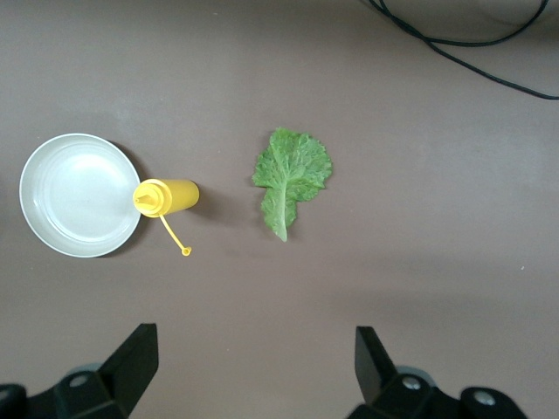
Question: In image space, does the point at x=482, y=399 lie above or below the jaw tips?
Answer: Below

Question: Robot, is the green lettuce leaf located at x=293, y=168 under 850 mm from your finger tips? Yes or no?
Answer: Yes

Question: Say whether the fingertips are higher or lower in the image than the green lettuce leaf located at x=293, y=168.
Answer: Lower

